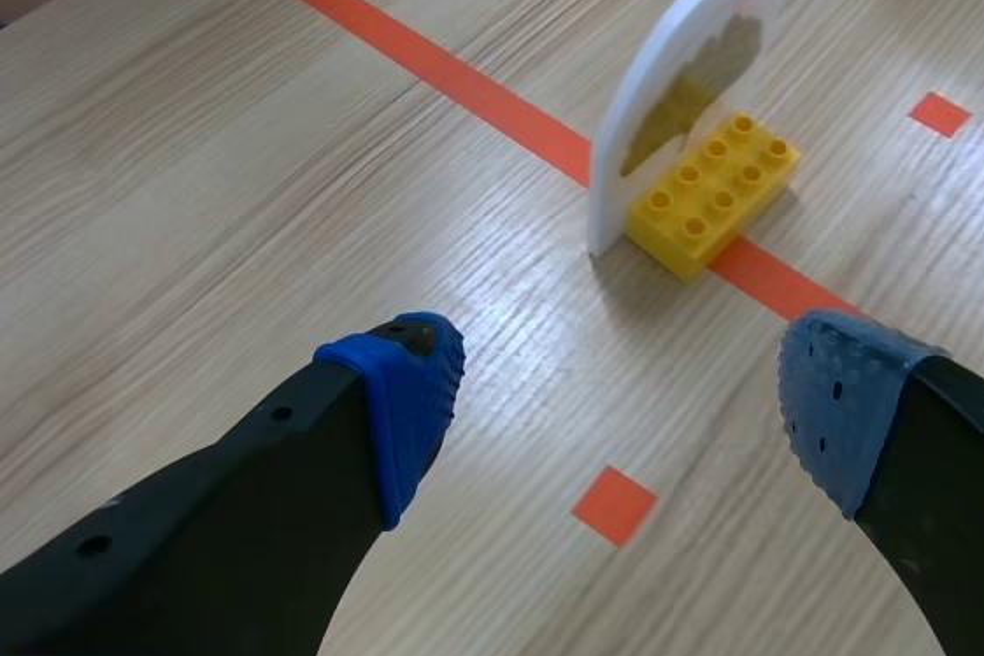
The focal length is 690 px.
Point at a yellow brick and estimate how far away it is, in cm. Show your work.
Pixel: (727, 181)
Endpoints: (651, 253), (770, 134)
Span in the image = √((770 - 651)² + (253 - 134)²) = 168 px
True span ≈ 6.7 cm
Depth = focal length · true span / span in the image = 690 · 6.7 / 168 = 27.5 cm
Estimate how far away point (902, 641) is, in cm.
20.0
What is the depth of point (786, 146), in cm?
25.8
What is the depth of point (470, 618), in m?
0.209
